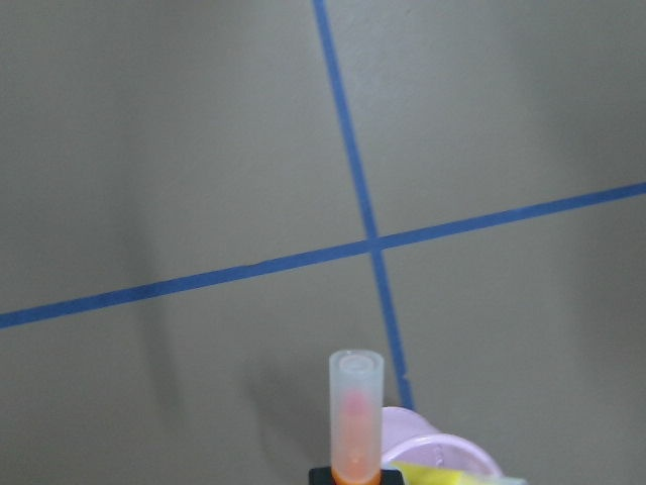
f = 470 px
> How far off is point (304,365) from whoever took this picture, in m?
0.350 meters
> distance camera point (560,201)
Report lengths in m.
0.394 meters
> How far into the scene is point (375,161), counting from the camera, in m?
0.379 meters
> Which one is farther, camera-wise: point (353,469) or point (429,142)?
point (429,142)
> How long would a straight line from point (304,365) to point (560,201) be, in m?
0.252 meters
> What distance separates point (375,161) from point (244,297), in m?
0.150 meters
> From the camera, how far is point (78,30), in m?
0.363 meters
